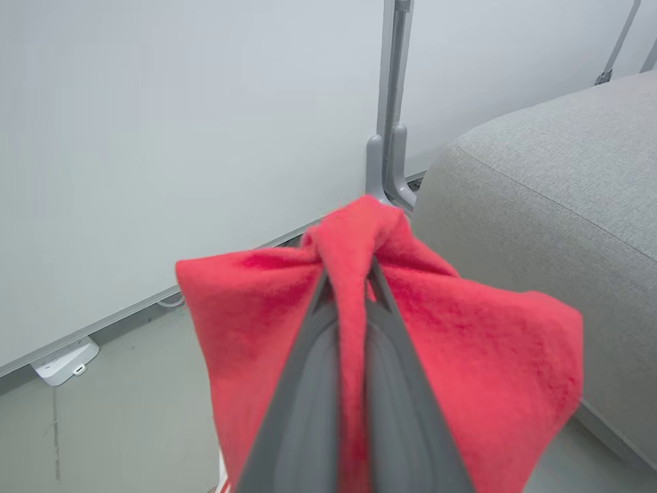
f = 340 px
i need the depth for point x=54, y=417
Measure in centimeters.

57.5cm.

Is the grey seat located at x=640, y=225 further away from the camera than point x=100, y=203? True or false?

False.

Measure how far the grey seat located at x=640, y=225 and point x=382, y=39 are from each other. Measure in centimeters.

50.5cm.

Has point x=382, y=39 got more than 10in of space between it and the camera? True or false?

True.

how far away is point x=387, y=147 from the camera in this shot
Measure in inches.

30.3in.

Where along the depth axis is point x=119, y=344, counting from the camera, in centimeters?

66.9cm.

